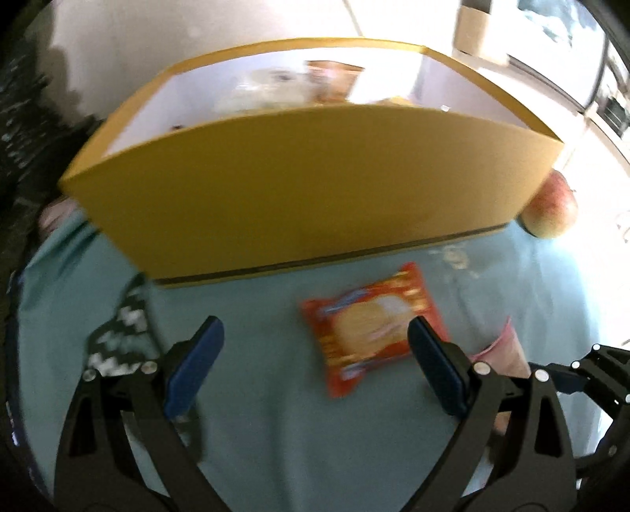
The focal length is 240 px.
camera depth of the red snack packet at 374,327 = 0.12 meters.
line length the red snack packet at 374,327 to the spot at 322,58 = 0.28 meters.
the spot at 238,186 → the spot at 291,118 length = 0.04 meters.
